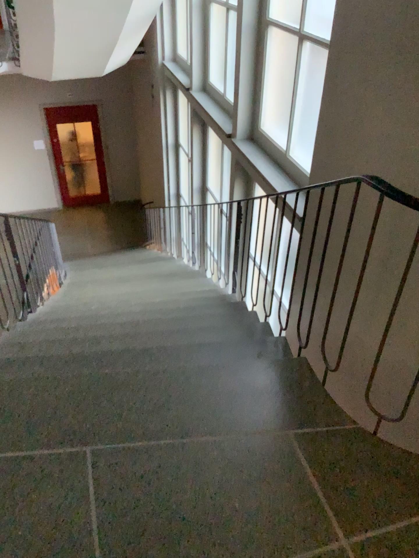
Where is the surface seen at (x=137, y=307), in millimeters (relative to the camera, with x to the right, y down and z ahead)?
(-539, 261, 3537)

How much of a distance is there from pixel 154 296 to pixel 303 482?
2.58 m

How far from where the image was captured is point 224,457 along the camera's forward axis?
165 cm

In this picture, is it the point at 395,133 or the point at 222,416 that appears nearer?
the point at 222,416

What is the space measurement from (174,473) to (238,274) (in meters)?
2.22

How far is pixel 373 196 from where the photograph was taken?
2.18 metres

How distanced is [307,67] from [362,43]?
3.58 ft

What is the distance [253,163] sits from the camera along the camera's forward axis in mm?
3949

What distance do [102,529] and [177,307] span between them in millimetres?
2108

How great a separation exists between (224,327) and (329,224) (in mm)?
850

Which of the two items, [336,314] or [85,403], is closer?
[85,403]

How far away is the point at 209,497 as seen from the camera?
5.00 ft

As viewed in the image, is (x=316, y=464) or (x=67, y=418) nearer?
(x=316, y=464)

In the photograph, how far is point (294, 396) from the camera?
1.89m

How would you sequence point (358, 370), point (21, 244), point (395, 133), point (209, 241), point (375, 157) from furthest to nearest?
point (209, 241), point (21, 244), point (358, 370), point (375, 157), point (395, 133)

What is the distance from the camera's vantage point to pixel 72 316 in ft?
11.0

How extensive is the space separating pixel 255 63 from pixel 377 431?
296cm

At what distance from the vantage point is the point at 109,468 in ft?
5.27

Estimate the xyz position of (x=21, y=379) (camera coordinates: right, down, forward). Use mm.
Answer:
(-778, 443, 1944)

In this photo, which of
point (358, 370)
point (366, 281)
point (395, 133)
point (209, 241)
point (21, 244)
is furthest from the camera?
point (209, 241)

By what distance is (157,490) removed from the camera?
1.55 m

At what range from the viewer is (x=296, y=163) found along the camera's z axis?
3490mm

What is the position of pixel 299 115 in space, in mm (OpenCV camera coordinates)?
(655, -1142, 3381)
